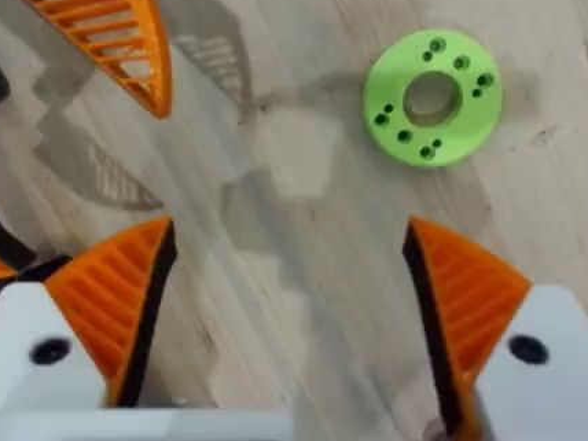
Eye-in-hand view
Give me the depth of the green disc at (x=433, y=96). (Unit: cm) Round it.
Answer: It's about 35 cm away.
Give me the range from the camera to the point at (x=201, y=164). (Unit: cm) Round it.
Answer: Roughly 38 cm.
depth from camera for the point at (x=166, y=11)
(Unit: cm) Round it.
Answer: Roughly 35 cm from the viewpoint.
Which is further into the scene, the point at (x=258, y=107) or the point at (x=235, y=399)?
Answer: I think the point at (x=235, y=399).
Give an estimate of the distance between the point at (x=166, y=11) and the green disc at (x=433, y=96). (Unit: cm) Round it.
Answer: Roughly 20 cm.
